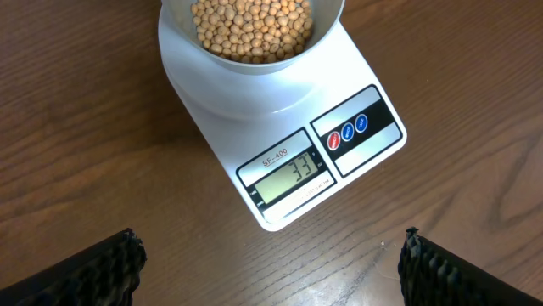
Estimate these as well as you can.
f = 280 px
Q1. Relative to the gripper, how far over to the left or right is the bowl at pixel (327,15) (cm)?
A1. right: 3.8 cm

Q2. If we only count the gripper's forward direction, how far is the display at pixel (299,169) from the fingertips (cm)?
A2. 12.8 cm

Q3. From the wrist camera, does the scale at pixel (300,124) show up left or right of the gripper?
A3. right

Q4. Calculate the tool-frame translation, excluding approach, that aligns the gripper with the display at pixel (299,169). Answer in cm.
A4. right: 2.1 cm, then down: 4.0 cm

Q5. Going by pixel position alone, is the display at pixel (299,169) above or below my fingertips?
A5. above

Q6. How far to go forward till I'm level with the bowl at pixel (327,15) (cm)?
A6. 14.7 cm

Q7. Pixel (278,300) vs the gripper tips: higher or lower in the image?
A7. lower

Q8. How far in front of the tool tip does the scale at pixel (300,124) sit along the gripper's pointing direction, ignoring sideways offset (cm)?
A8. 14.5 cm

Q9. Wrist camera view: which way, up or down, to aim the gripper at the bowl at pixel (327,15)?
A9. up

